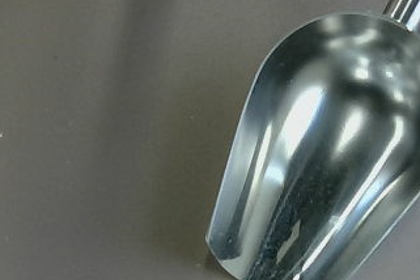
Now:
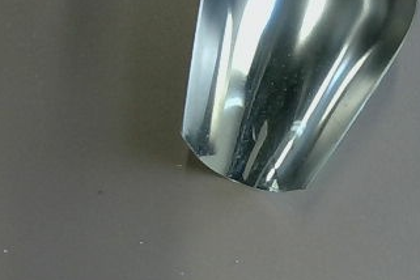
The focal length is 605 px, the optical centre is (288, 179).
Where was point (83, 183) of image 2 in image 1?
[99, 273]
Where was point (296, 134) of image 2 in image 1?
[320, 247]
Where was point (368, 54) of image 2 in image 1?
[399, 178]
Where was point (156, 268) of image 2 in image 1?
out of view
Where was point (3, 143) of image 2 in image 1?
[25, 224]
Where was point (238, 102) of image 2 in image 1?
[266, 210]
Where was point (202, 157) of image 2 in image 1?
[222, 261]
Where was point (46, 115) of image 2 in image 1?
[72, 201]
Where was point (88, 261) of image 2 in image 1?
out of view
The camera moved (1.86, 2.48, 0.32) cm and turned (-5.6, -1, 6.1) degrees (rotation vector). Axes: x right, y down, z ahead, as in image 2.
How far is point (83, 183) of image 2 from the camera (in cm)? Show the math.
Match in image 1: (99, 273)
Lens distortion: small
With the camera's turn undone = (99, 273) rotated by (5.6, 1, -6.1) degrees = (120, 232)
Parallax in y = 232 − 183 = 49 px
Pixels from centre = 232 − 179 = 53 px
Depth = (focal length × move down − pixels from centre × move ahead) / parallax = (605 × 2.48 − 53 × 0.32) / 49 = (1500.4 − 16.96) / 49 = 1483.44 / 49 = 30.3 cm
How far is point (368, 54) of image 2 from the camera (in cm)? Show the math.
Match in image 1: (399, 178)
Lens distortion: small
With the camera's turn undone = (399, 178) rotated by (5.6, 1, -6.1) degrees = (407, 106)
Parallax in y = 106 − 54 = 52 px
Pixels from centre = 106 − 179 = -73 px
Depth = (focal length × move down − pixels from centre × move ahead) / parallax = (605 × 2.48 − (-73) × 0.32) / 52 = (1500.4 − (-23.36)) / 52 = 1523.76 / 52 = 29.3 cm
